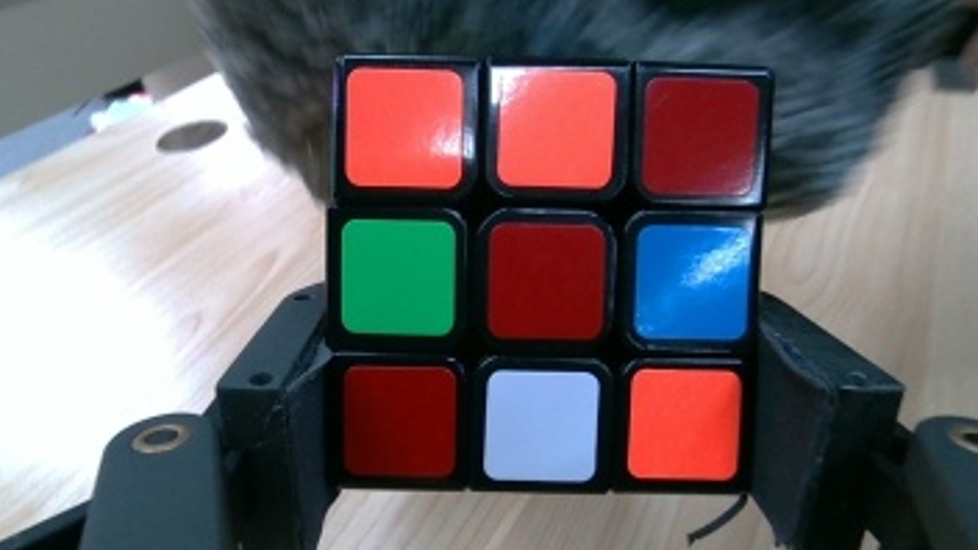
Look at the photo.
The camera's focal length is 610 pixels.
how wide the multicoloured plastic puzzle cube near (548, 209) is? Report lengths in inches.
Approx. 2.3 in
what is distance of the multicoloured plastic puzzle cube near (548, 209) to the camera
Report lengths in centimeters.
Approx. 8.1 cm
